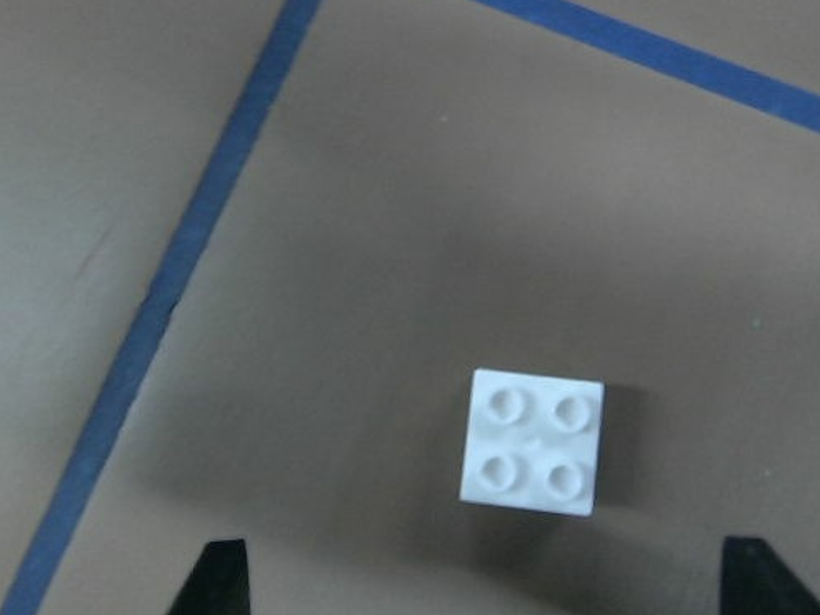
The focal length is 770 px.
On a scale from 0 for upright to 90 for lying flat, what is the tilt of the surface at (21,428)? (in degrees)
90
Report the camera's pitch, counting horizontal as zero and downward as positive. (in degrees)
85
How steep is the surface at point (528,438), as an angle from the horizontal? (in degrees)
2
